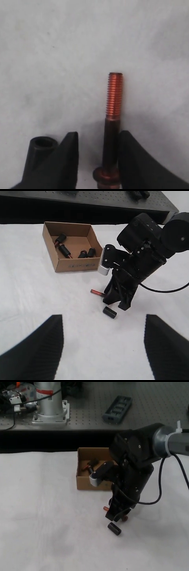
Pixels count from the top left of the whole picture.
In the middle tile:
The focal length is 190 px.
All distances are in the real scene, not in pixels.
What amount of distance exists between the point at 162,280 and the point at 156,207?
15.57 inches

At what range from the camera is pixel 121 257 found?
0.405 metres

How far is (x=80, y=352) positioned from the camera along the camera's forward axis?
0.427 meters

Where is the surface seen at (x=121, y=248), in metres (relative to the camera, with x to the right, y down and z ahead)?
(0.096, -0.133, 0.685)

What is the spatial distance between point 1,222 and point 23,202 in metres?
0.091

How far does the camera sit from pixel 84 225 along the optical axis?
2.004 feet

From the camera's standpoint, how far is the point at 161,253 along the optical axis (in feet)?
1.190

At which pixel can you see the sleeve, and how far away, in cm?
[109, 312], 49.3 cm

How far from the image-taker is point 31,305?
0.452m

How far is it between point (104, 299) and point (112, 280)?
6.6cm

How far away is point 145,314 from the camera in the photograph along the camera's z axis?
54.5 centimetres

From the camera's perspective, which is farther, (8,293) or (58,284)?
(58,284)

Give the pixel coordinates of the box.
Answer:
(77,264)

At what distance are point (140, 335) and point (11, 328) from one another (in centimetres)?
36.3

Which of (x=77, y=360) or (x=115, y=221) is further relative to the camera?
(x=115, y=221)

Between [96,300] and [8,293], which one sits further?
[96,300]

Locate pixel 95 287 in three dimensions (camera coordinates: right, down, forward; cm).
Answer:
(0.2, 0.5, 54.3)

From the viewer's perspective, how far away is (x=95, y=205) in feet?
2.287

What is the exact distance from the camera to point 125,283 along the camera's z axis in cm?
41.0
